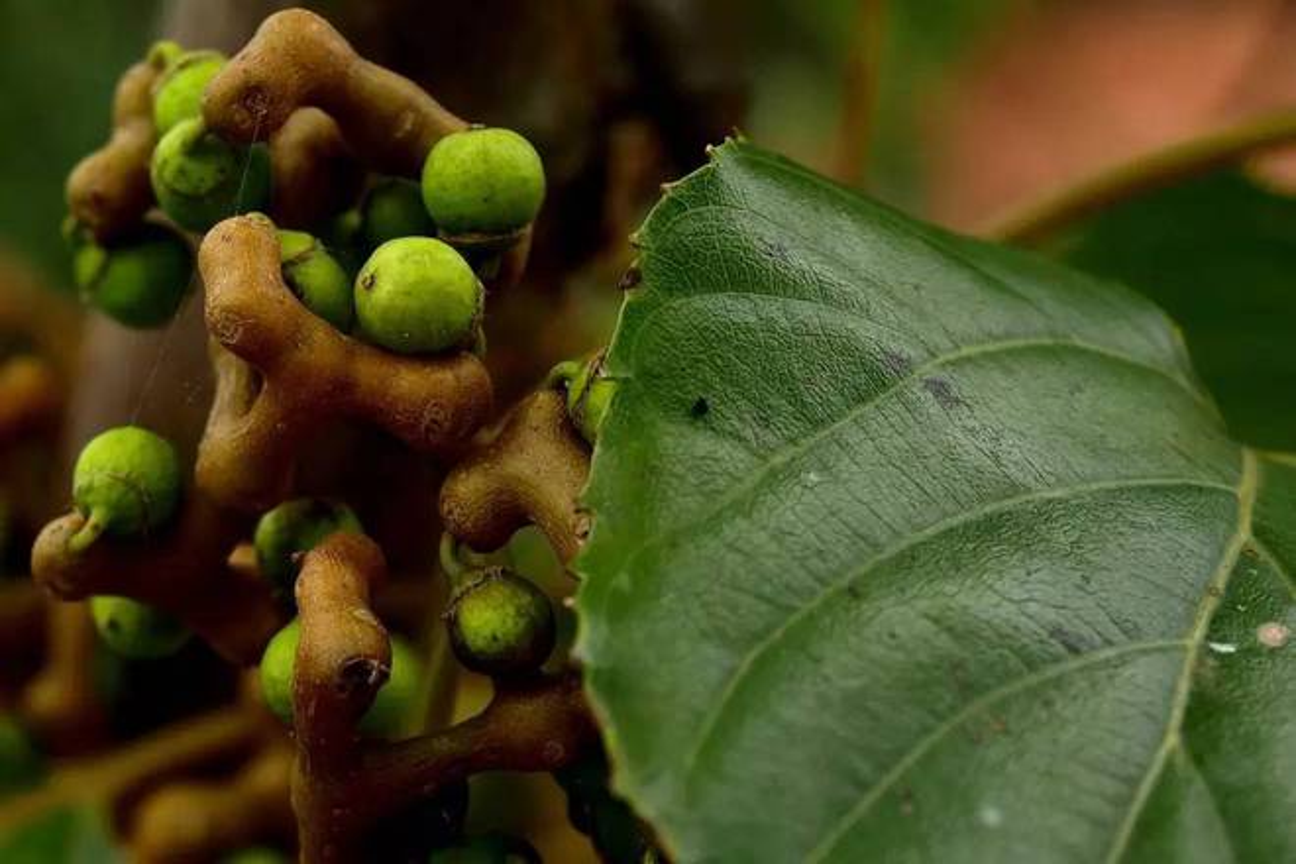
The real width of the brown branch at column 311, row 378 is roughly 1.6cm.
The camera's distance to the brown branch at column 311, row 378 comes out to 14.7cm.
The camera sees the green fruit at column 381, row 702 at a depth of 15.1cm.
